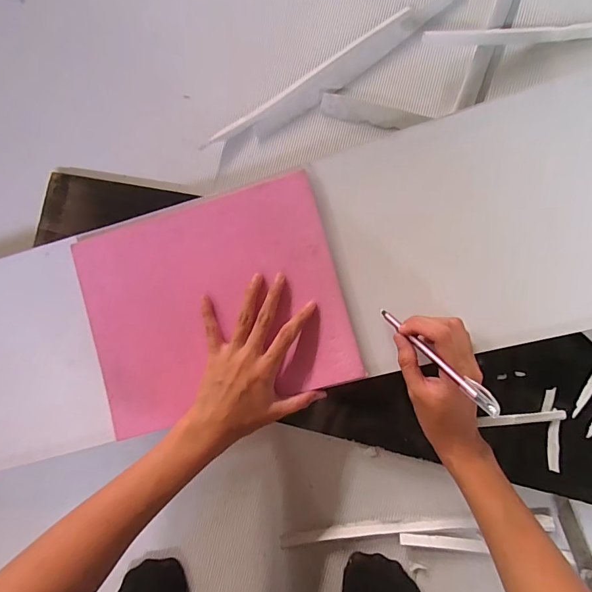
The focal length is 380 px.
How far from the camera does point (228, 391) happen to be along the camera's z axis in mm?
358

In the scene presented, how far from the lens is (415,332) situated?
1.064 ft

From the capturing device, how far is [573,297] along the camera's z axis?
0.355 m

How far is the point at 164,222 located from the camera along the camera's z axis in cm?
41.1

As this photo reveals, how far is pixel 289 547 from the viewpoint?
0.414 m

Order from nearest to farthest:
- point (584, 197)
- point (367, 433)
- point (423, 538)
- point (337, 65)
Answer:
1. point (584, 197)
2. point (423, 538)
3. point (337, 65)
4. point (367, 433)

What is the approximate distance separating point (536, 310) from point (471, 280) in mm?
62

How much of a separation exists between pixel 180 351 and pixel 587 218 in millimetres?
413

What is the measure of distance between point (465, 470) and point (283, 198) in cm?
29.6

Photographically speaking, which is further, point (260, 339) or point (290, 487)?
point (290, 487)

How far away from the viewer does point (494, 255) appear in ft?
1.214

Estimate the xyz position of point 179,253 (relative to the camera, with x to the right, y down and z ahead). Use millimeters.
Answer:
(-124, -45, 406)

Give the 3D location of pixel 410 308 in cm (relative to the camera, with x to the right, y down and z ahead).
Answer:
(11.3, 1.3, 37.9)

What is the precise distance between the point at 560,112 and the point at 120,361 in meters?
0.491

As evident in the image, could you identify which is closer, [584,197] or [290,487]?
[584,197]

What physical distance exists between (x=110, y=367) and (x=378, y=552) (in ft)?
1.133

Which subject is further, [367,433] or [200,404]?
[367,433]

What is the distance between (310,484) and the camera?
1.363ft

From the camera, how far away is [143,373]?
0.407 meters

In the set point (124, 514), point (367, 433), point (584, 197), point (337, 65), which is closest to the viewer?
point (124, 514)

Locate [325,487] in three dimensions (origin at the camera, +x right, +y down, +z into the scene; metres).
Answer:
(0.032, 0.207, 0.413)

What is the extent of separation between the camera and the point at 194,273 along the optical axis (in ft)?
1.321

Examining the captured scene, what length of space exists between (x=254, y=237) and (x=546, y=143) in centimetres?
28.4
